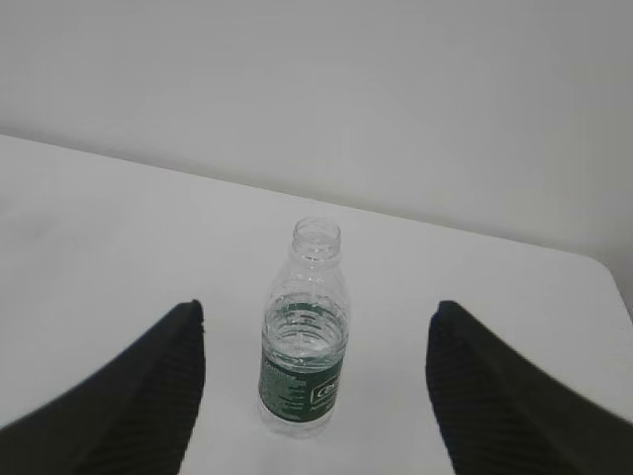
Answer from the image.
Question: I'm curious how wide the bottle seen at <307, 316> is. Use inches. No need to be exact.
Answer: 2 inches

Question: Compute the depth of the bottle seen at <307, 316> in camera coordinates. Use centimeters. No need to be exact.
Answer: 31 centimeters

